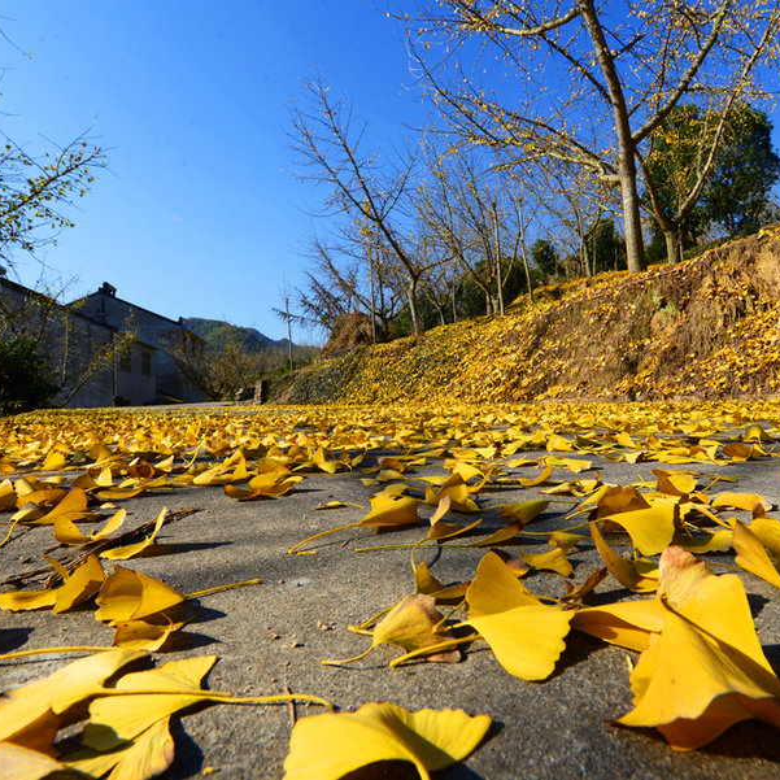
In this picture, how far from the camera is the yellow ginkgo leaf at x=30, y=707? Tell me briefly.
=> Roughly 155 mm.
